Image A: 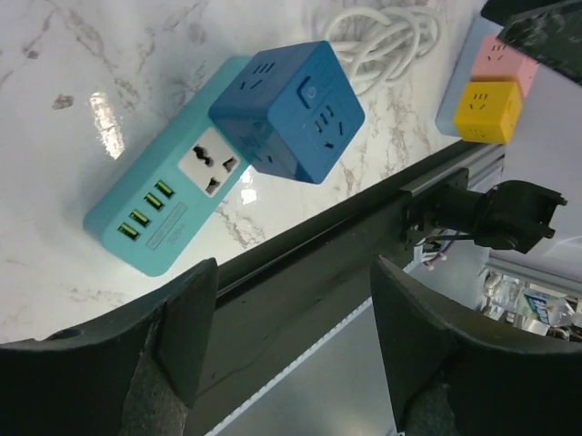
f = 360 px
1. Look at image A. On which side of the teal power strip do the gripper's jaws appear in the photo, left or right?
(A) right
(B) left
(A)
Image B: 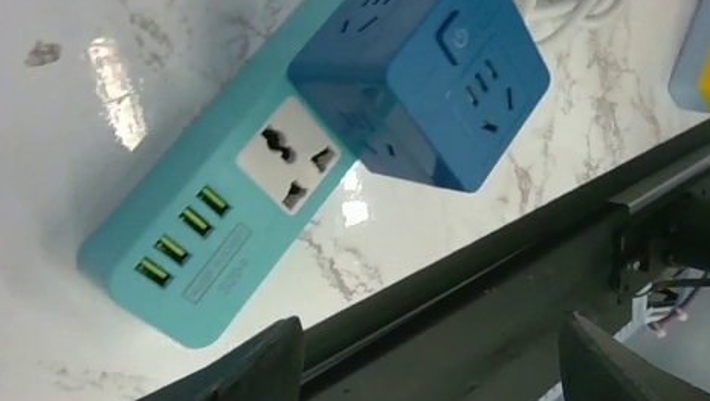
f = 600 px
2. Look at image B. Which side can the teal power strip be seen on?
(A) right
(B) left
(B)
